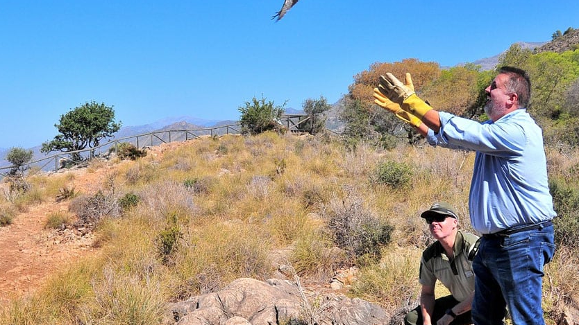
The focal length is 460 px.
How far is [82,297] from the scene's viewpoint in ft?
17.2

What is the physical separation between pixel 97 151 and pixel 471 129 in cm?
2318

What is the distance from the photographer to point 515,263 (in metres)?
2.52

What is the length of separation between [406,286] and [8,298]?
529 centimetres

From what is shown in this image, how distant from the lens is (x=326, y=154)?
48.0 feet

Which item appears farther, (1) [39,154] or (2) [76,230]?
(1) [39,154]

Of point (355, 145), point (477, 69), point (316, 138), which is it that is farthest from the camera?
point (477, 69)

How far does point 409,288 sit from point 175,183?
7767 millimetres

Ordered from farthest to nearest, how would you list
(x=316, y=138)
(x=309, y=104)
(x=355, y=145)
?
(x=309, y=104) → (x=316, y=138) → (x=355, y=145)

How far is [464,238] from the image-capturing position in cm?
323

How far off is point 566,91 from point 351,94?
13.8 m

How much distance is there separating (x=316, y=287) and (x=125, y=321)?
237 cm

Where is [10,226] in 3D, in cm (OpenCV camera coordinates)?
(-659, 152, 1054)

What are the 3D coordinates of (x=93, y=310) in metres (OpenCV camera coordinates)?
(-2.11, 1.58, 4.89)

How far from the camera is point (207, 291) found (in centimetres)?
574

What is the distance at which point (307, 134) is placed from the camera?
922 inches

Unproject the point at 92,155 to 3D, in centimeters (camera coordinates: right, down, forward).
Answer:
(-944, -34, 2147)

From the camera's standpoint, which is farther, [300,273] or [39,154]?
[39,154]

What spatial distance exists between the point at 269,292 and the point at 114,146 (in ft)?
63.6

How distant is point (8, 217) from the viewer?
1070 centimetres

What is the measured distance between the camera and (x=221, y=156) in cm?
1770

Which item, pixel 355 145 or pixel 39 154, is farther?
pixel 39 154

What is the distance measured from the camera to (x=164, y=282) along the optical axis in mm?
5621
